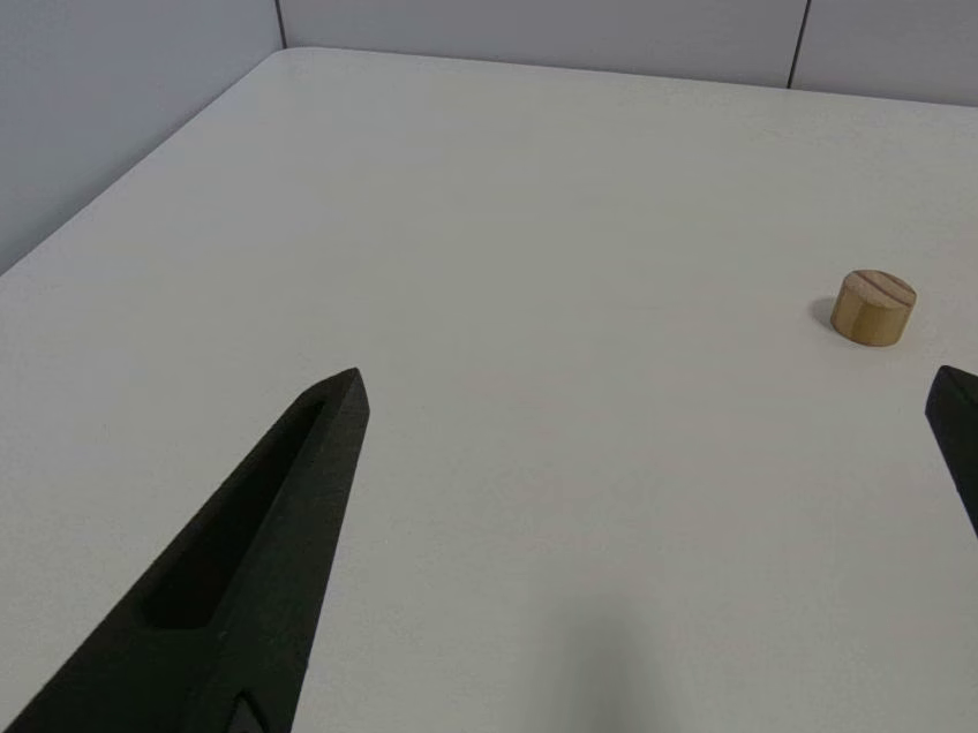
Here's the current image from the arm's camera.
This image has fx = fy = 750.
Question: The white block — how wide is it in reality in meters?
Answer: can't see any white block

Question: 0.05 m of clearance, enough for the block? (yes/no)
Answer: yes

